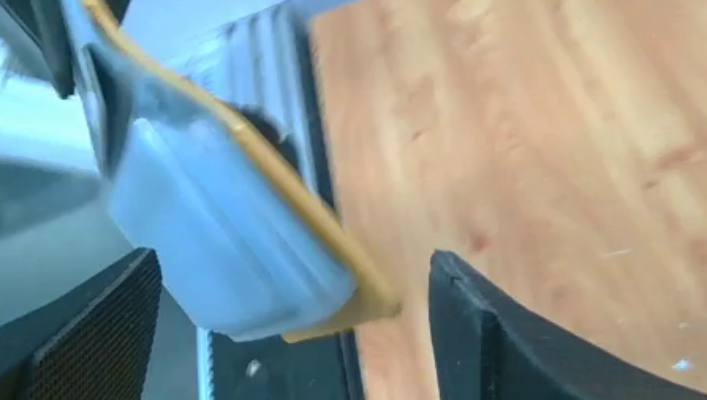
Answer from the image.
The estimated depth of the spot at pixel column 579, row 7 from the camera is 66 centimetres.
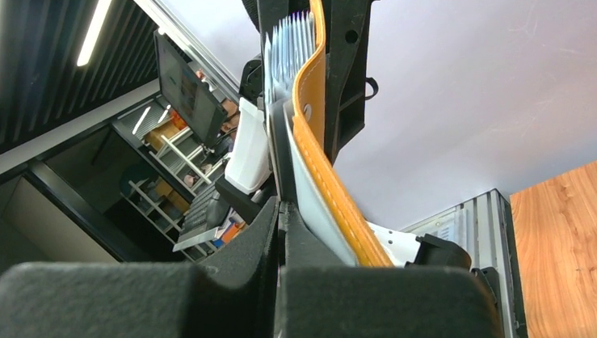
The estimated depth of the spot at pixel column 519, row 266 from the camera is 52 centimetres.
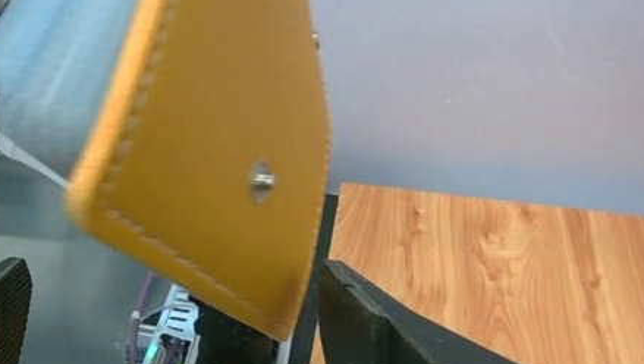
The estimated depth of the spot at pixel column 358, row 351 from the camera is 12 centimetres.
